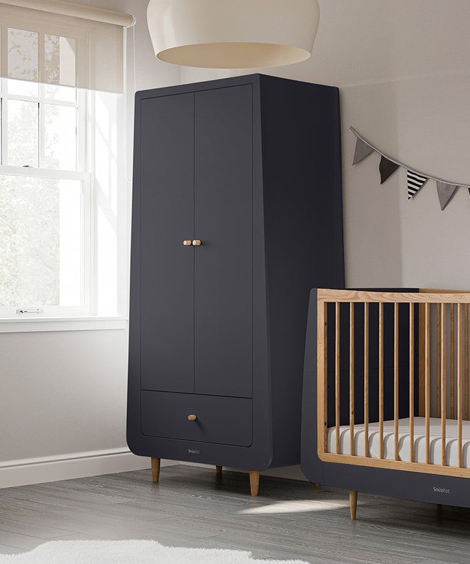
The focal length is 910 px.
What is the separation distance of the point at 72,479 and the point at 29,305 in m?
0.79

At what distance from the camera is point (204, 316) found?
12.2 ft

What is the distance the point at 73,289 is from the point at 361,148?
1460mm

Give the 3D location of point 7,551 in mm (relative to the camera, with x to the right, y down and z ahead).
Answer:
(-692, 820, 2773)

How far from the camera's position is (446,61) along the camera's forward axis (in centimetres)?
355

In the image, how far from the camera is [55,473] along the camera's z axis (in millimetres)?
3973

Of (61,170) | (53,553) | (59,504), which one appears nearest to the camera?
(53,553)

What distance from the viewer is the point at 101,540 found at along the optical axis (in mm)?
2873

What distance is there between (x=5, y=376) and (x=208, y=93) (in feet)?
4.79

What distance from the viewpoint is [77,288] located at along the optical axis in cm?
422

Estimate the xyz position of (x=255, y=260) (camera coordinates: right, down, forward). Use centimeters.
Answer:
(8, -8, 358)

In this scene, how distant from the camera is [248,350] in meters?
3.60

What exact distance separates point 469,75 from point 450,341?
102 cm

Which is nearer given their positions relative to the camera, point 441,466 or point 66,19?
point 441,466

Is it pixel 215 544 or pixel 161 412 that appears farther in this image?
pixel 161 412

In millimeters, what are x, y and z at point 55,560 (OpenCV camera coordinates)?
(-517, 803, 2629)

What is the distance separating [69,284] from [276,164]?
1186 mm

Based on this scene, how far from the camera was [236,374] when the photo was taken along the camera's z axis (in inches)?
143

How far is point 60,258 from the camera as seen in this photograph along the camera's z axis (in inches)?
164

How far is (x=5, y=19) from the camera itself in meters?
3.83

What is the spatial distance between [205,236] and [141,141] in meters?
0.56

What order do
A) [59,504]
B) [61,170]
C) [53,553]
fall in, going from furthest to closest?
[61,170] → [59,504] → [53,553]

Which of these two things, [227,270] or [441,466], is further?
[227,270]
